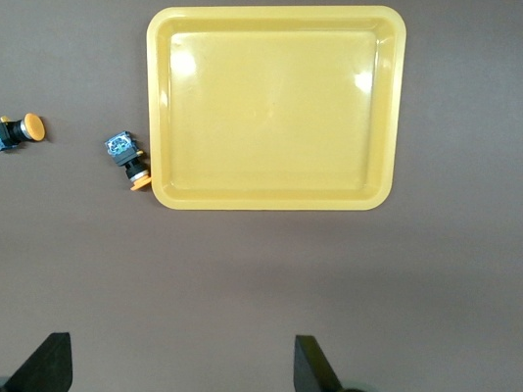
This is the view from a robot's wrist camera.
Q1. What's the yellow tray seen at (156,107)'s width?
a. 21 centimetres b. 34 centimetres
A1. b

